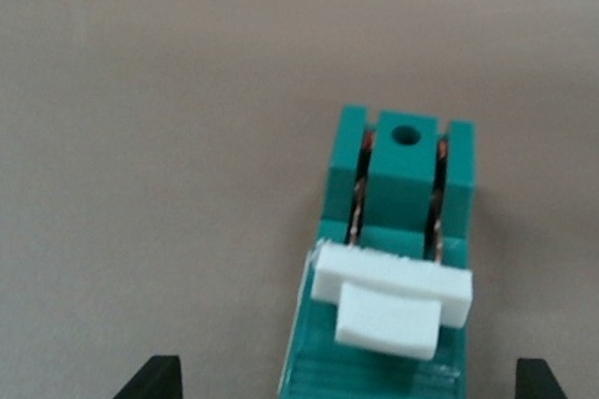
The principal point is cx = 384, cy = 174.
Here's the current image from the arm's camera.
Estimate where the white lever is relative to the camera in 3D, returning x, y, z in centimeters with axes x right, y down, z forward.
Answer:
(0.2, 2.9, 13.2)
